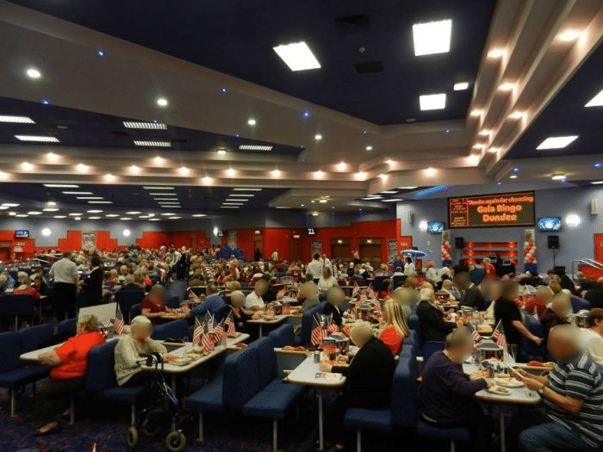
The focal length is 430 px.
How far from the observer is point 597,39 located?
404 cm

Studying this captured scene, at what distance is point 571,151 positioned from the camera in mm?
9344

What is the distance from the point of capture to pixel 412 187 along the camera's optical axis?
1322cm

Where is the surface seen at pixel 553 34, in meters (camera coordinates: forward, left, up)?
(4.35, -2.55, 1.94)

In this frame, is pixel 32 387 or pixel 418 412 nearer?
pixel 418 412

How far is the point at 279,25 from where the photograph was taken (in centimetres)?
492

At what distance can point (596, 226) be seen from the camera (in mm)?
13188

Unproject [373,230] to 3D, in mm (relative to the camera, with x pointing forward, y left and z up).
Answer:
(24016, -4015, -240)

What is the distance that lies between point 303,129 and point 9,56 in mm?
5267

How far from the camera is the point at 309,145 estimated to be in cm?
1049

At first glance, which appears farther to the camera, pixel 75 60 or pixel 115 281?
pixel 115 281

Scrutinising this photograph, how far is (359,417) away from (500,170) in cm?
947

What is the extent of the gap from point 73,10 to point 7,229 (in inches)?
1165

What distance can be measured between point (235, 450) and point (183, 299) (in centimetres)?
839

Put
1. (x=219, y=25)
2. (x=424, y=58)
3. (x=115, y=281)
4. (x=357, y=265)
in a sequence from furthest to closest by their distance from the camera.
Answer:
(x=357, y=265), (x=115, y=281), (x=424, y=58), (x=219, y=25)

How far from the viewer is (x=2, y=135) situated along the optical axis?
33.4 feet

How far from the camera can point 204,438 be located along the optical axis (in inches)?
166

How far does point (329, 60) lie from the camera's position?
598 cm

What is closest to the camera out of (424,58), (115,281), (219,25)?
(219,25)

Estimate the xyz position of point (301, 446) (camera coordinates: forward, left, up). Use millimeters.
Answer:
(4020, -4, -2060)

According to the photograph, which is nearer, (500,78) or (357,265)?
(500,78)

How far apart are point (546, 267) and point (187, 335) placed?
41.2 feet

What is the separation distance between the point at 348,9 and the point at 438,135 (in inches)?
245
